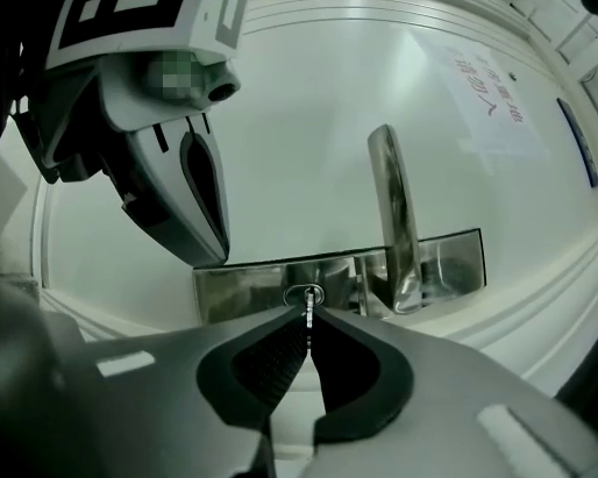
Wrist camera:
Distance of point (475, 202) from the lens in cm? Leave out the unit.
14.2

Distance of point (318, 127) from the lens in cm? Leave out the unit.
17.8

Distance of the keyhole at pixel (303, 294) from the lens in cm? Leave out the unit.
16.1

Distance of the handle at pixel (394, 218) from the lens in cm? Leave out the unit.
10.2

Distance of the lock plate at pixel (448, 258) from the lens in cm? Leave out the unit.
14.4

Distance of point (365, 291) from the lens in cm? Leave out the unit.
15.0

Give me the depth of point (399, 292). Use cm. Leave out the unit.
10.2

